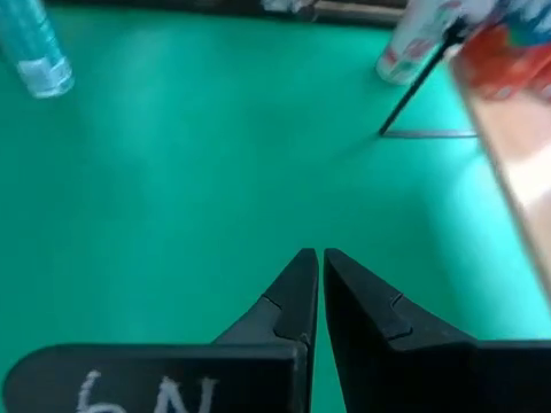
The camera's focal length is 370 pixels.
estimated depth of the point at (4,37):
339 mm
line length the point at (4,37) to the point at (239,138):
235 mm
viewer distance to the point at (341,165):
450 mm
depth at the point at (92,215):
365 mm
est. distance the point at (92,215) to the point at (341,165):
276 mm
